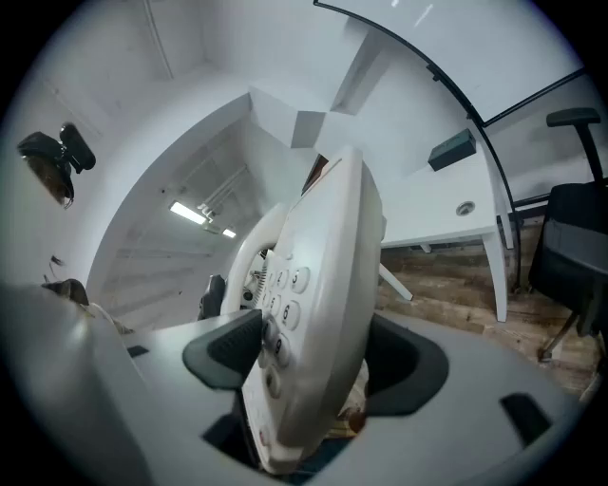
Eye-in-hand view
how far away is the telephone from the camera in this shot
Answer in cm. Digits only.
7.3

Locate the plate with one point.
No plate in view

